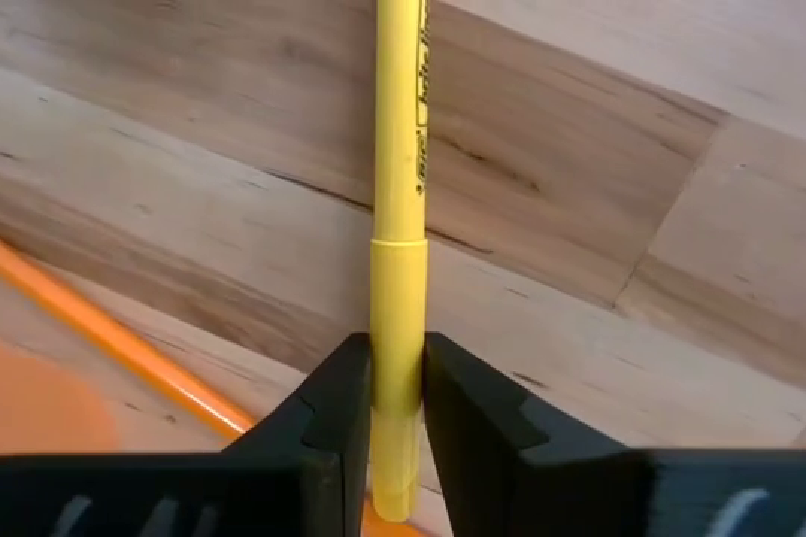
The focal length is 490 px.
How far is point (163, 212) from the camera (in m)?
0.12
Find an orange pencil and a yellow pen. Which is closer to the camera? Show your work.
Orange pencil: pixel (82, 327), depth ≈ 12.3 cm
Yellow pen: pixel (399, 136), depth ≈ 9.0 cm
Comparison: 9.0 < 12.3
Closer: yellow pen
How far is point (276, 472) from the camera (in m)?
0.03
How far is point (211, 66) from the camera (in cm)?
10.5
